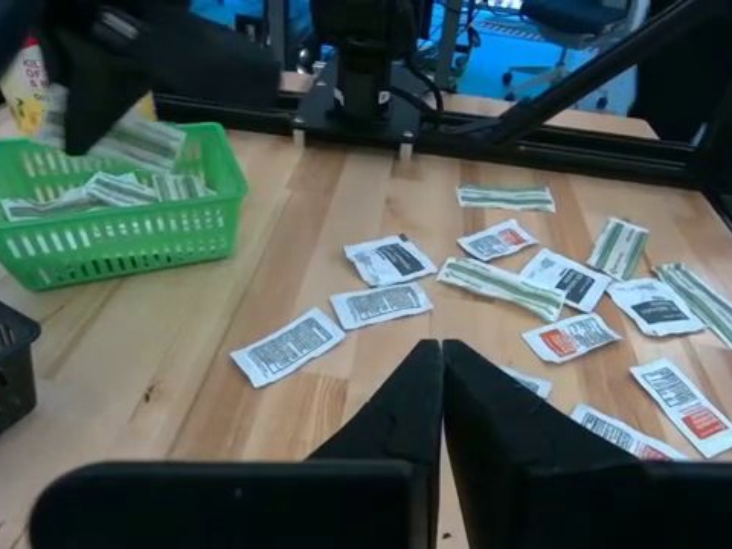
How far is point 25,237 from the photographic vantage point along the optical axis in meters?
0.291

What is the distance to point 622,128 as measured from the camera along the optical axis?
58.9 cm

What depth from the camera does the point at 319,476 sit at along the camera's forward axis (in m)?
0.035

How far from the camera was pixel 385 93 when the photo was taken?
49.5cm

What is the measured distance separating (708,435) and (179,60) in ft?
1.079

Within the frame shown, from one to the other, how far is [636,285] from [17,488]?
0.391 m

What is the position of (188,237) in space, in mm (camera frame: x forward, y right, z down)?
(331, -116, -24)

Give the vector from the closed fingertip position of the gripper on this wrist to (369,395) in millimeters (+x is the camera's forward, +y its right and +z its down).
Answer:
(165, -15, 47)

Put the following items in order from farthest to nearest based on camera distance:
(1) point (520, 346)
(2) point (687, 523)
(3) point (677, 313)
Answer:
1. (3) point (677, 313)
2. (1) point (520, 346)
3. (2) point (687, 523)

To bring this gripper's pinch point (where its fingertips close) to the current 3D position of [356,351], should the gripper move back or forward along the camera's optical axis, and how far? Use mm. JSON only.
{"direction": "forward", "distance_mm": 190}

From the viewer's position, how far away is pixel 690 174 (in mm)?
484

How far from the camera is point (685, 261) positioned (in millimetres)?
389

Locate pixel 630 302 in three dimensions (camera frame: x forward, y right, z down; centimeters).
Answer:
(34.3, 19.1, 2.0)

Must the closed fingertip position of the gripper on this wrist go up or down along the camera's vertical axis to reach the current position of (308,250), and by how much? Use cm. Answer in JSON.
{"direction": "up", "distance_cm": 3.8}

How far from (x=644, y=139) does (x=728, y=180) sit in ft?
0.317

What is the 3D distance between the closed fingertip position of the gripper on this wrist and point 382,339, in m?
0.200

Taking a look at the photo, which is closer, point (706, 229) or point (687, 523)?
point (687, 523)

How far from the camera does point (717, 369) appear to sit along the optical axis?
300 millimetres

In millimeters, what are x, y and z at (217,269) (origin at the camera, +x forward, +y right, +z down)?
(349, -102, -4)

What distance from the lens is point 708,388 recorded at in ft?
0.942

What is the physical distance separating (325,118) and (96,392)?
33.6 cm

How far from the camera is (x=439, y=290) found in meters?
0.345

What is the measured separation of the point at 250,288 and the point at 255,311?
0.074ft

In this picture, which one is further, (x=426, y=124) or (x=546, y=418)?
(x=426, y=124)

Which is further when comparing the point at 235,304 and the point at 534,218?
the point at 534,218

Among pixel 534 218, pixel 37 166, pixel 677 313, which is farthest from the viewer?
pixel 534 218

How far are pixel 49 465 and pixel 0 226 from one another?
134mm
